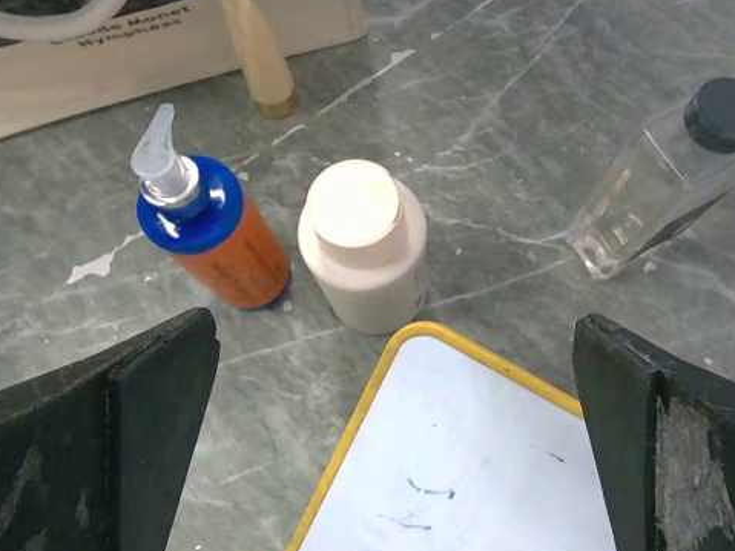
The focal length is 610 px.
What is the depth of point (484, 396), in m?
0.285
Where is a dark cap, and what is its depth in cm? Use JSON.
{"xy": [725, 115], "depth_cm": 28.2}
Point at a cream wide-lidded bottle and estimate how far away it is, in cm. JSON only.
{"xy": [361, 224], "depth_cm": 29.1}
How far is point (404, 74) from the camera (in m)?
0.501
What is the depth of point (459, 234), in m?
0.454
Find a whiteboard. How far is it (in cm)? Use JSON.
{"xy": [462, 511], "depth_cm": 29.9}
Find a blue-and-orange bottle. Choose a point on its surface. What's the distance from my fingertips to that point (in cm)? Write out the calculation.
Where the fingertips would meet: at (405, 318), depth ≈ 14.9 cm
Blue-and-orange bottle: at (197, 212), depth ≈ 30.5 cm
Ahead = object depth − fingertip depth = 30.5 − 14.9 = 15.6 cm
Right of the fingertips ≈ -10.9 cm
Down from the fingertips ≈ -3.6 cm
Distance = √(ahead² + right² + down²) = √(15.6² + (-10.9)² + (-3.6)²) = 19.4 cm
